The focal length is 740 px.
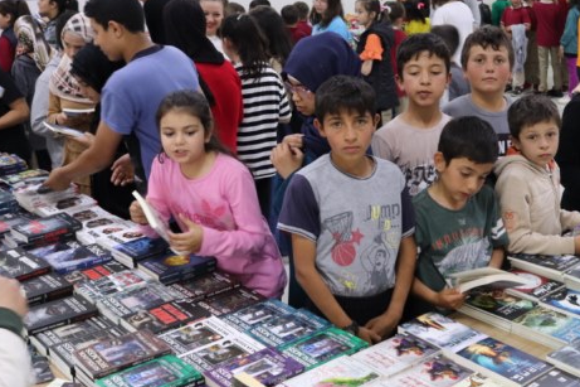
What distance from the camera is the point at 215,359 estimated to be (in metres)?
2.03

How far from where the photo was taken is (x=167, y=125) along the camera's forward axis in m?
2.54

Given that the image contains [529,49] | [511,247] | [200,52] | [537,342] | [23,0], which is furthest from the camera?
[529,49]

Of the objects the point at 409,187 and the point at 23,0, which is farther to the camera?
the point at 23,0

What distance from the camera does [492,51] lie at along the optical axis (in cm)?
278

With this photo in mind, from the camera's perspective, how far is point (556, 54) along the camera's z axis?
9.34 meters

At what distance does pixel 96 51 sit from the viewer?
3.33m

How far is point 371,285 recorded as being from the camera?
7.78ft

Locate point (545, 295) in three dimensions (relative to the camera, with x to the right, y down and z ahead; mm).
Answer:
(817, 325, 2340)

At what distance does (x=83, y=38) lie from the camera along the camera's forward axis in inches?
151

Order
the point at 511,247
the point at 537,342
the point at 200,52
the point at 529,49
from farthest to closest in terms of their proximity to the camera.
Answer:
1. the point at 529,49
2. the point at 200,52
3. the point at 511,247
4. the point at 537,342

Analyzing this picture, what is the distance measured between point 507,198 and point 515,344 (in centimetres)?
62

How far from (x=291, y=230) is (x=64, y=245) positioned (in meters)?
1.06

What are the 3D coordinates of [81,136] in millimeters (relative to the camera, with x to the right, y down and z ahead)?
(-933, -257, 3350)

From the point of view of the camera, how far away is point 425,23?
7.79 m

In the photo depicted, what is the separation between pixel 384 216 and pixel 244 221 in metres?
0.53

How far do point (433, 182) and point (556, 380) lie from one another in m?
0.95

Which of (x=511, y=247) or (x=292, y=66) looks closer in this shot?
(x=511, y=247)

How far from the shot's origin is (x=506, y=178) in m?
2.59

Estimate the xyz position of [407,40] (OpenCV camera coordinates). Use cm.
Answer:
(46, -59, 282)

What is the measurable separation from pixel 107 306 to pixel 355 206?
837 millimetres

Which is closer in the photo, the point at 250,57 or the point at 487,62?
the point at 487,62

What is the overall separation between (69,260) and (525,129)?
67.0 inches
